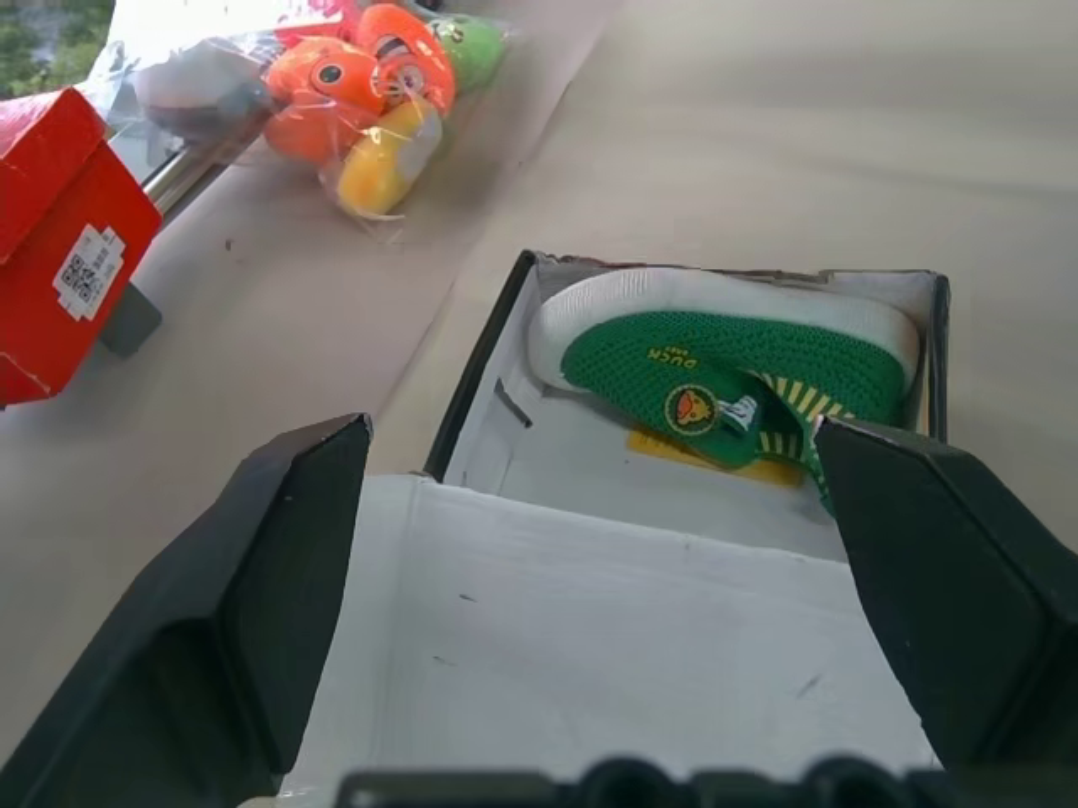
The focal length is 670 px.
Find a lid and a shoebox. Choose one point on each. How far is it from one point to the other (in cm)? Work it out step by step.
Lid: pixel (181, 707), depth: about 5.9 cm
Shoebox: pixel (80, 223), depth: about 34.2 cm
Difference across the image: about 24.0 cm
Depth difference = 34.2 - 5.9 = 28.3 cm
Distance = sqrt(difference across the image^2 + depth difference^2) = sqrt(24.0^2 + 28.3^2) = 37.1 cm
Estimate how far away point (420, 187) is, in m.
0.43
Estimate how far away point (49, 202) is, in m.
0.32
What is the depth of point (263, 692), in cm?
6.5
